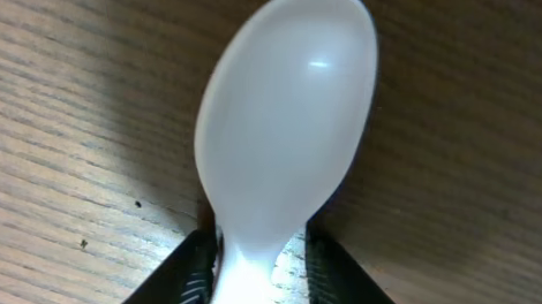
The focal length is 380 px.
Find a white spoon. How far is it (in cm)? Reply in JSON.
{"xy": [290, 89], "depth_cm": 7.5}
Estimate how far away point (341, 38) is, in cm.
7.2
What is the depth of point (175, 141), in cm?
8.6
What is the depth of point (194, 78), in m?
0.080
